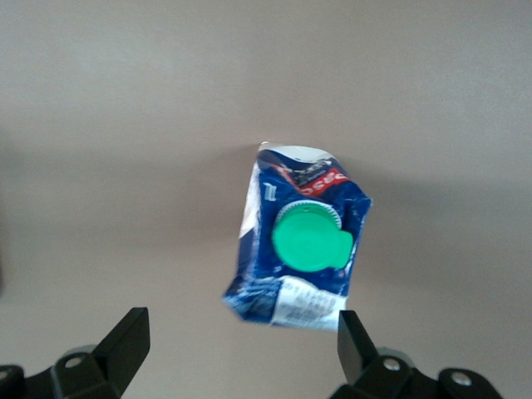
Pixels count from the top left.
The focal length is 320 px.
The side-to-side move that centers the gripper on the green cap is 0.03 m right.
According to the wrist camera, the green cap sits relative to the claw's center line at 0.04 m up.
